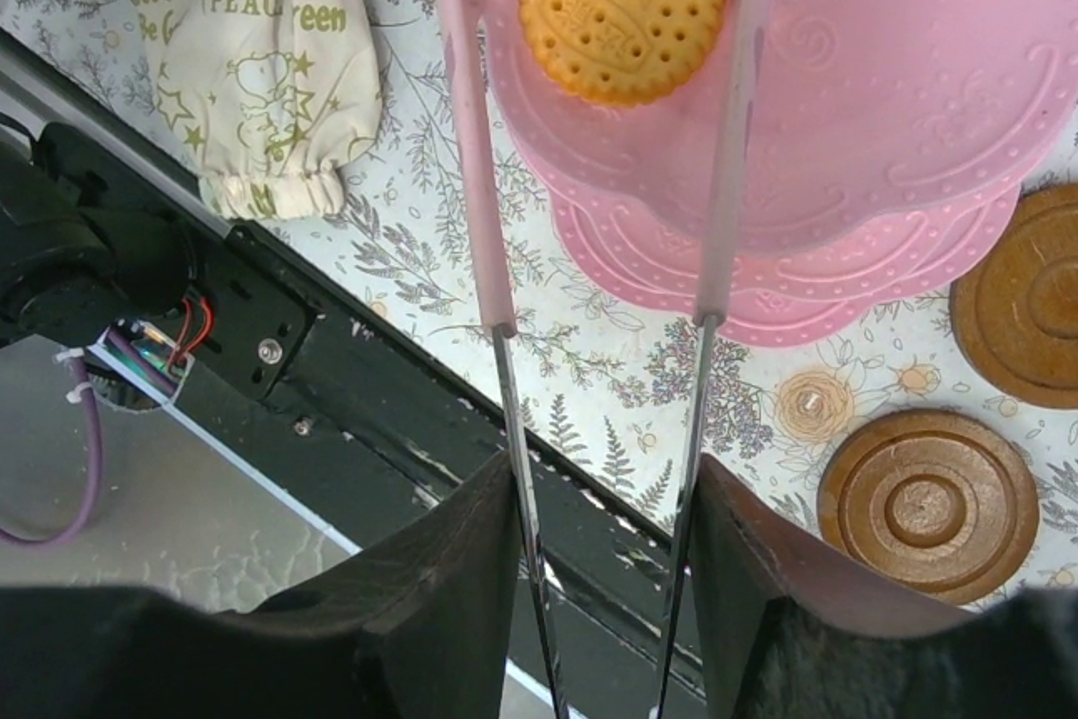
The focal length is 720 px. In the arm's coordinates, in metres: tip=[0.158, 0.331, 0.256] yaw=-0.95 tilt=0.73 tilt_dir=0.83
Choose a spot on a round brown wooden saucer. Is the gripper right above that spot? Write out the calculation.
Round brown wooden saucer: at (1075, 307)
Going straight down, the gripper lands at: (693, 338)
Error right in the image: about 0.187 m
Error up in the image: about 0.019 m
Image right, in the arm's axes = (cos(yaw), sin(yaw)) = (cos(-0.95), sin(-0.95)) = (0.582, -0.813)
Image up, in the arm's axes = (-sin(yaw), cos(yaw)) = (0.813, 0.582)
Move = error right * image right + error up * image up = 0.187 * (0.582, -0.813) + 0.019 * (0.813, 0.582) = (0.124, -0.141) m
New position = tip + move = (0.158, 0.331) + (0.124, -0.141) = (0.282, 0.190) m
Length of the move = sqrt(0.124^2 + (-0.141)^2) = 0.188 m
Lined up (within 0.02 m)? 0.188 >= 0.02, so no
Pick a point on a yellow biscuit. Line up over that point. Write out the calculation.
Yellow biscuit: at (623, 27)
Going straight down, the gripper lands at: (693, 338)
Error right in the image: about -0.001 m
Error up in the image: about 0.095 m
Image right, in the arm's axes = (cos(yaw), sin(yaw)) = (cos(-0.95), sin(-0.95)) = (0.582, -0.813)
Image up, in the arm's axes = (-sin(yaw), cos(yaw)) = (0.813, 0.582)
Move = error right * image right + error up * image up = -0.001 * (0.582, -0.813) + 0.095 * (0.813, 0.582) = (0.077, 0.056) m
New position = tip + move = (0.158, 0.331) + (0.077, 0.056) = (0.235, 0.387) m
Length of the move = sqrt(0.077^2 + 0.056^2) = 0.095 m
Lined up before the move (within 0.02 m)? 0.095 >= 0.02, so no
